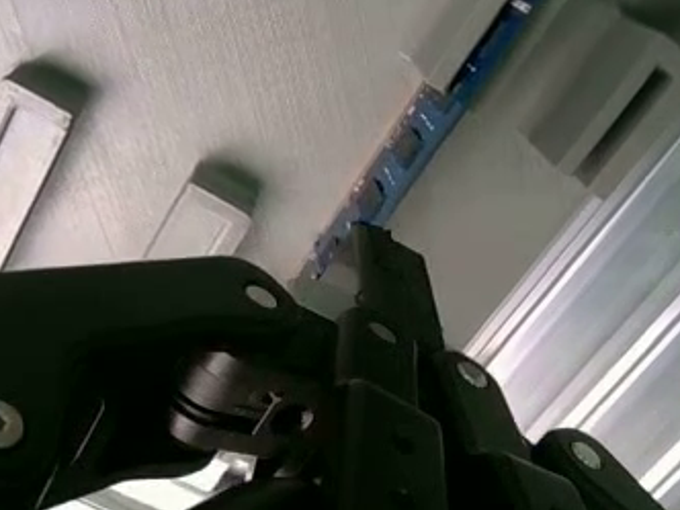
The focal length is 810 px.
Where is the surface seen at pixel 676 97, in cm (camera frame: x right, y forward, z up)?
(7.2, 18.0, 3.4)

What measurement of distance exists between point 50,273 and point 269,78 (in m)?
0.11

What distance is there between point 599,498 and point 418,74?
116 mm

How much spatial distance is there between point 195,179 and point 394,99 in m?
0.05

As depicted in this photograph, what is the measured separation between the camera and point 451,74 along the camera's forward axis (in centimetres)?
17.6

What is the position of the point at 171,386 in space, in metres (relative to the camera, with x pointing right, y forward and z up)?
(-0.023, 0.110, -0.018)

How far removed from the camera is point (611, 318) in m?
0.23

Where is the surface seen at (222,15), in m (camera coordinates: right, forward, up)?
(-0.027, 0.190, 0.054)

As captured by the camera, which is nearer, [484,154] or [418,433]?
[418,433]

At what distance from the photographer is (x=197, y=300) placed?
0.11m

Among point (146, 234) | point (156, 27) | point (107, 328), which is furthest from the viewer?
point (146, 234)

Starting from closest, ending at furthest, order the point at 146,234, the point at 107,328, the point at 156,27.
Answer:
the point at 107,328 < the point at 156,27 < the point at 146,234

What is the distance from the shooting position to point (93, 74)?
0.634 feet

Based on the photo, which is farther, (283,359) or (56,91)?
(56,91)

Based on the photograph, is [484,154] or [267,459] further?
[484,154]

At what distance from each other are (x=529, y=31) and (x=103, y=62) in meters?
0.10

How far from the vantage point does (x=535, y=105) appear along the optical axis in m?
0.20

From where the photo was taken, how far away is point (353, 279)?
0.15m

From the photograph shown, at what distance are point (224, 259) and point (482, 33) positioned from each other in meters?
0.08

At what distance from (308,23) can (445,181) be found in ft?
0.17

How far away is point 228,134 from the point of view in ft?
0.66

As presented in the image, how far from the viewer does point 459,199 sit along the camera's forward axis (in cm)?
21.3

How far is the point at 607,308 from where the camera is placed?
0.23 metres
